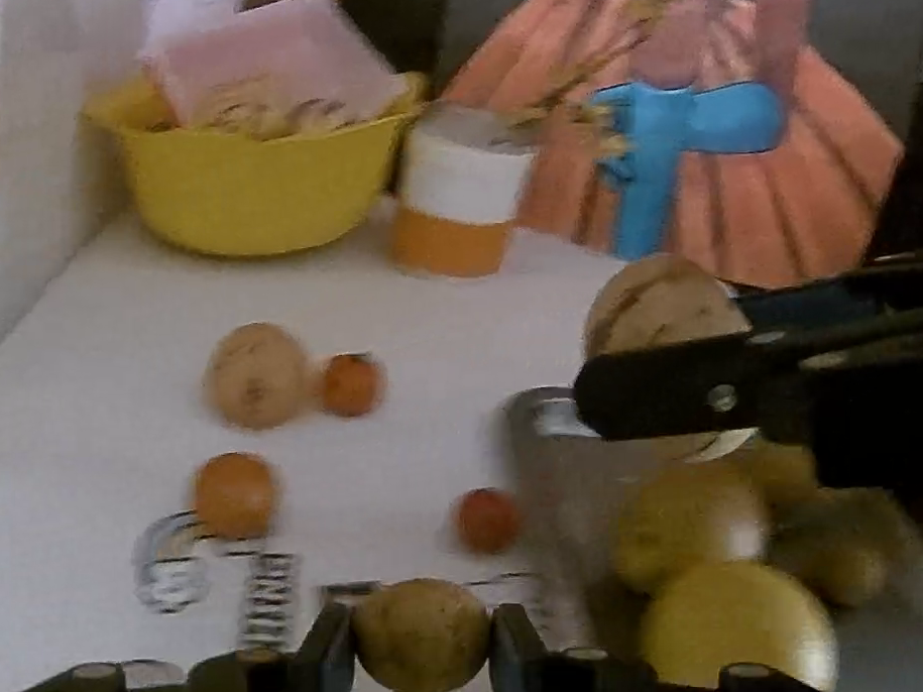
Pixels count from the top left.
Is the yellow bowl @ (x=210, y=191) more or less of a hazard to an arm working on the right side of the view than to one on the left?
less
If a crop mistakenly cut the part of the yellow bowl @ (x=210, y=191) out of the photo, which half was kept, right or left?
right
